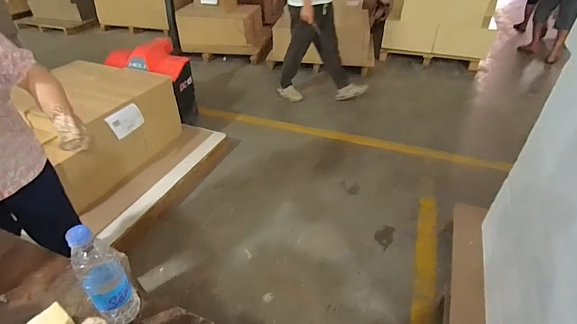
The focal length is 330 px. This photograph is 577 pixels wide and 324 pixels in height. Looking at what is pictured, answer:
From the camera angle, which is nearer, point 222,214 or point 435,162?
point 222,214

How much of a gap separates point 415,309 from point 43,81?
5.072 feet

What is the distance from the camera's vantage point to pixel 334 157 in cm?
230.3

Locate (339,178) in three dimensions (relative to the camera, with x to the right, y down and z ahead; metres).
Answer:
(0.319, 0.107, 2.102)

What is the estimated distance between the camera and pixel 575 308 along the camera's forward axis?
0.761 m

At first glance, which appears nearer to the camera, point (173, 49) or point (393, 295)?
point (393, 295)

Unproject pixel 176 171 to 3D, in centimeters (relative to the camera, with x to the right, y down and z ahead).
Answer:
(-68.0, 5.7, 200.2)

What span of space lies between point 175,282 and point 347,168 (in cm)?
124.6

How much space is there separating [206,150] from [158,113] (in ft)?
1.178

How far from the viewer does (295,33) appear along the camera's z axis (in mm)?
2563

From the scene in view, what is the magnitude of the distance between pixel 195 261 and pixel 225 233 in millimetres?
197

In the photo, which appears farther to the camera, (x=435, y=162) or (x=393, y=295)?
(x=435, y=162)

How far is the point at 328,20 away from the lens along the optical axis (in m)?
2.493

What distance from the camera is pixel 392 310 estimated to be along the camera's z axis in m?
1.373

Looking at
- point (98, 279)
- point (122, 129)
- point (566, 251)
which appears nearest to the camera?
point (98, 279)

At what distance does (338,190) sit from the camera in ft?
6.469

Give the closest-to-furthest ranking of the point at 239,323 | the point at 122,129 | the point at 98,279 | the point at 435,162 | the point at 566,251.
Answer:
the point at 98,279, the point at 566,251, the point at 239,323, the point at 122,129, the point at 435,162

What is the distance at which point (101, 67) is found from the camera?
6.502ft

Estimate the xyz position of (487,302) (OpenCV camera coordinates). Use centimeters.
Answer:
(77.3, 54.8, 129.1)

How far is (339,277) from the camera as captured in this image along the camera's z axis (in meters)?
1.541

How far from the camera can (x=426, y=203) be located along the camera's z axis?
5.628 ft

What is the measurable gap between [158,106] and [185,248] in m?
0.884

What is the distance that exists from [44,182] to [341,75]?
2229mm
